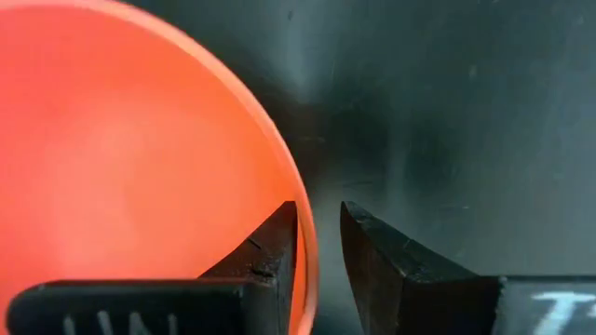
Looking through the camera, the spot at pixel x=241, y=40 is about 0.148 m away.
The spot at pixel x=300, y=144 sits 0.154 m from the camera.
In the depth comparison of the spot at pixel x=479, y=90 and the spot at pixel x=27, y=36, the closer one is the spot at pixel x=27, y=36.
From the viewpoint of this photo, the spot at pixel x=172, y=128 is 0.136 m away.
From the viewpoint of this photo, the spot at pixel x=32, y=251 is 0.142 m away.
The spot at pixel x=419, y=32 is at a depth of 0.137 m.
